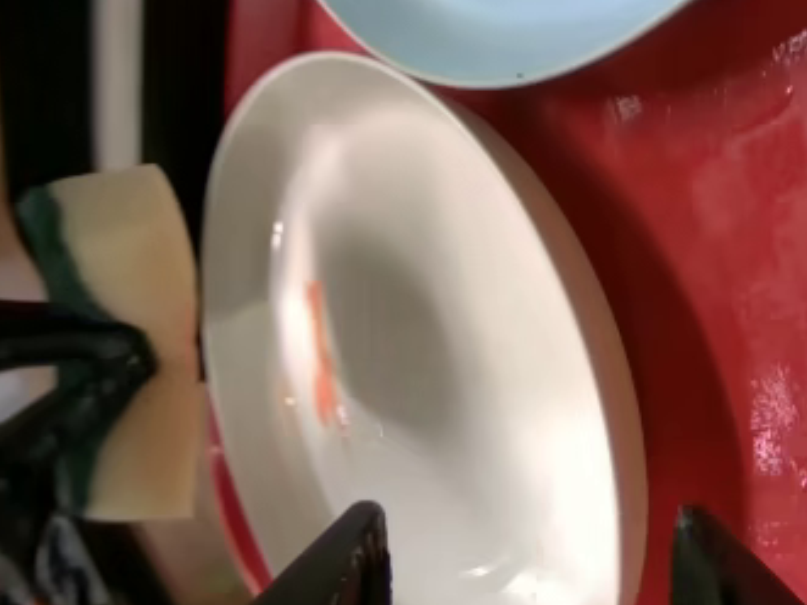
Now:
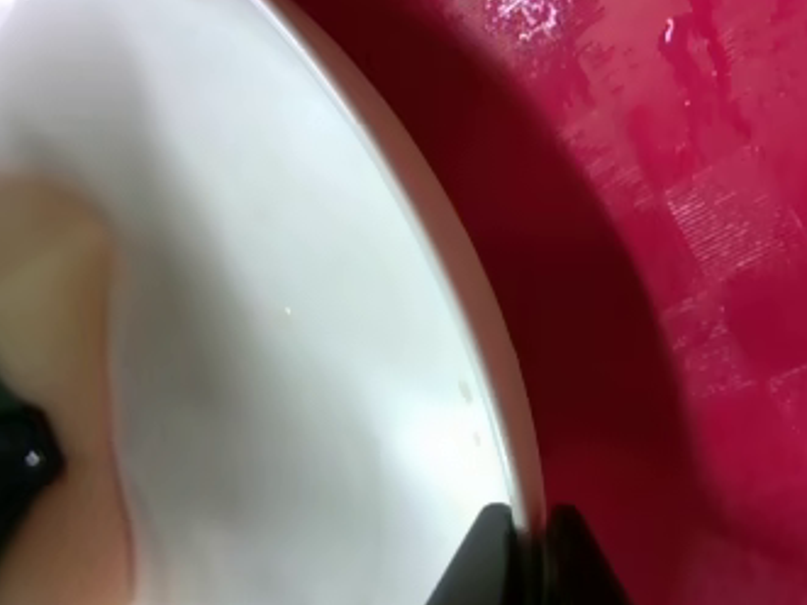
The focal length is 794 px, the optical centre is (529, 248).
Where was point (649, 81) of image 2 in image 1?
out of view
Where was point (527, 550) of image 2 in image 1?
on the gripper
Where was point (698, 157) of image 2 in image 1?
out of view
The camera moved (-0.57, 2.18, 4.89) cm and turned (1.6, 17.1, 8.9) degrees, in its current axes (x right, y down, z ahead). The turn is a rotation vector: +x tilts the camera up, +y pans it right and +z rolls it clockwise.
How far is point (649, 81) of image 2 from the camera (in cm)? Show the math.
Same point in image 1: out of view, so can't triangulate
Estimated depth: about 9.0 cm
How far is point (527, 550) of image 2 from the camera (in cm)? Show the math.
Same point in image 1: it moves with the camera, so can't triangulate
Estimated depth: about 8.7 cm
